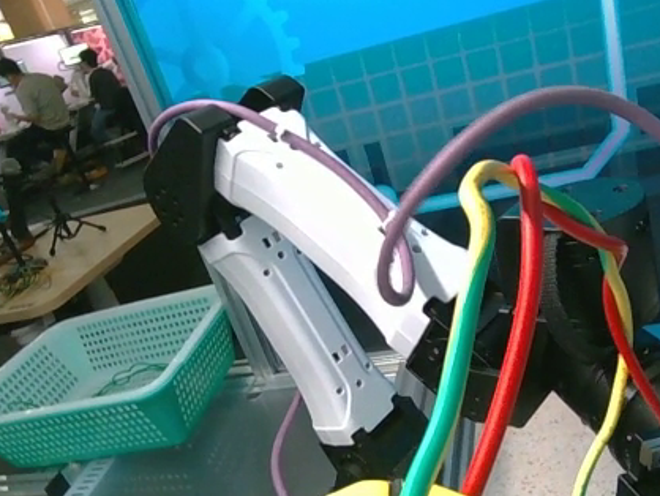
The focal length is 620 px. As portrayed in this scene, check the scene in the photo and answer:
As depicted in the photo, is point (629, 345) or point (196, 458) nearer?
point (629, 345)

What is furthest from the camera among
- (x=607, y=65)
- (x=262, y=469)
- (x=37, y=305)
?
(x=37, y=305)

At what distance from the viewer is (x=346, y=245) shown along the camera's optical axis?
0.385m

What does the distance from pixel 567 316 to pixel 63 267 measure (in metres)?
1.632

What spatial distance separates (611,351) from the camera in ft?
0.912

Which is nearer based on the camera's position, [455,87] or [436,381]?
[436,381]

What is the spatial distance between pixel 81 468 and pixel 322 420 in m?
0.491

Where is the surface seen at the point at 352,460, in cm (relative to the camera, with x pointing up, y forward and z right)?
(-17.3, 49.6, 1.9)

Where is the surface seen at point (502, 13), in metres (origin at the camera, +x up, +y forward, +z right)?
(0.248, 0.653, 0.184)

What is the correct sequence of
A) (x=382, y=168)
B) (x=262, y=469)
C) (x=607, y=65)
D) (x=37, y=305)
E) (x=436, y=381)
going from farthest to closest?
(x=37, y=305) > (x=382, y=168) > (x=262, y=469) > (x=607, y=65) > (x=436, y=381)

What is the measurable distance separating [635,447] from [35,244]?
6.695 feet

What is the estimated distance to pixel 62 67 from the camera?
400.0 centimetres

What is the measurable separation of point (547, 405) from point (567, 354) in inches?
16.04

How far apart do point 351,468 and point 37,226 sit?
185.7cm

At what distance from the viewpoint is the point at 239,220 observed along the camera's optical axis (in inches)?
18.38

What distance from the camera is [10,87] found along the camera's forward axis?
12.373 feet

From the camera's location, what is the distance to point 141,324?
3.288ft

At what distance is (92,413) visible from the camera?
77.9 centimetres

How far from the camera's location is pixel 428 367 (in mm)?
362

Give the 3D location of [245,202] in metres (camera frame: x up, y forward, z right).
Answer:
(0.030, 0.428, -0.056)

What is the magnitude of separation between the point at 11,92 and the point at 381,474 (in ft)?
13.528

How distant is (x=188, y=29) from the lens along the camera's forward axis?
75.6cm

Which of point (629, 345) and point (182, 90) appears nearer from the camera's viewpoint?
point (629, 345)
